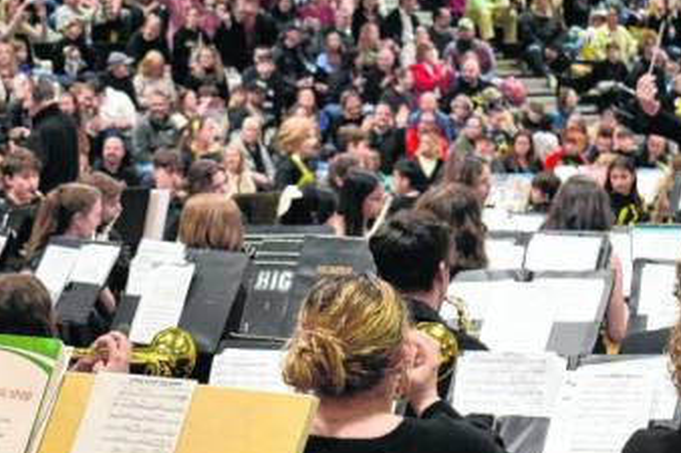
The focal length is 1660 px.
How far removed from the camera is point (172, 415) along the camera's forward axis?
308 centimetres

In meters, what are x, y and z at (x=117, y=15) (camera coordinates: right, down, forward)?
(-2.16, -2.05, 16.34)

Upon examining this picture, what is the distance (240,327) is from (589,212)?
1.76 meters

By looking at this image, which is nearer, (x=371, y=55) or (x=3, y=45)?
(x=3, y=45)

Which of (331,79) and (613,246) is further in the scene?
(331,79)

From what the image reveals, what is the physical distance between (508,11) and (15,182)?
12.2 meters

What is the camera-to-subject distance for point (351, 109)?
1521 cm

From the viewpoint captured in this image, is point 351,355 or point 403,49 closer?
point 351,355

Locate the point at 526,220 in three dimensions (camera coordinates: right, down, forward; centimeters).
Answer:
(100, -3, 886)

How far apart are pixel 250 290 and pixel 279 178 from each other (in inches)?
214

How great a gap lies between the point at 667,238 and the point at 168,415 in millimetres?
4217

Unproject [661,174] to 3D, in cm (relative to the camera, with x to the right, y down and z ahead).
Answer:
(230, -38, 1182)

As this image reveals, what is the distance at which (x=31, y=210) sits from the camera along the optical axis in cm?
869

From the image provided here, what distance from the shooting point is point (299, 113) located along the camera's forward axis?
14.1 m

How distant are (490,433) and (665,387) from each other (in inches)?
38.7

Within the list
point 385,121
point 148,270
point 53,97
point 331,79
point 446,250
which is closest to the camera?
point 446,250

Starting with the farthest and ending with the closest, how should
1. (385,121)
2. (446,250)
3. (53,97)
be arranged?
1. (385,121)
2. (53,97)
3. (446,250)

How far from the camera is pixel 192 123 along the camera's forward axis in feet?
43.7

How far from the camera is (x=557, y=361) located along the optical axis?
435cm

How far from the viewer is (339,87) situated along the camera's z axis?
1702 cm

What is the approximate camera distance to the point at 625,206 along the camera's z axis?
986 centimetres

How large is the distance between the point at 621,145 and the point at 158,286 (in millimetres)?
6932

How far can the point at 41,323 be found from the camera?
4.41m
